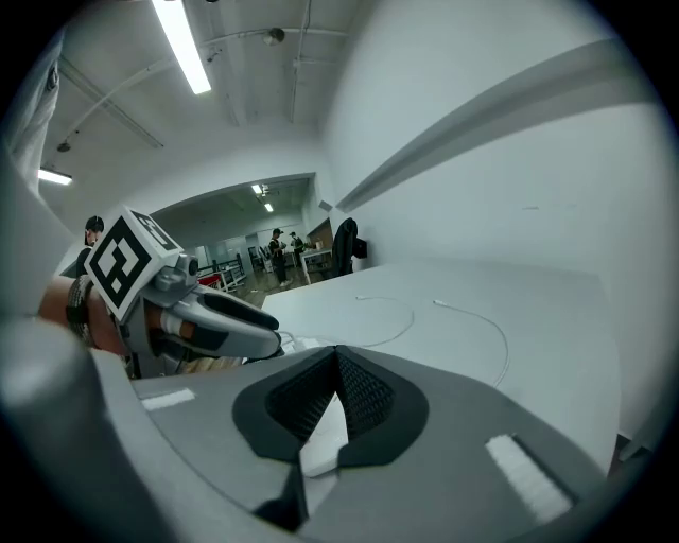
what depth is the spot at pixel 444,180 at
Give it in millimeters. The spot at pixel 444,180 has a depth from the camera of 824 mm.
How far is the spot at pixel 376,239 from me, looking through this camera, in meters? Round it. In this image, the depth of the spot at pixel 376,239 is roughly 1.88 m.
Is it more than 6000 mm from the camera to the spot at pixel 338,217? Nope
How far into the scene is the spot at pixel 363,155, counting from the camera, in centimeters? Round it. The range from the camera to the spot at pixel 363,155 is 133 cm.
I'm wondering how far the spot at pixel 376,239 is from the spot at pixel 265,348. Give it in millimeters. Going straight from the spot at pixel 265,348 to the spot at pixel 376,239 covers 1871 mm.
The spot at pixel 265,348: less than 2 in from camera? Nope
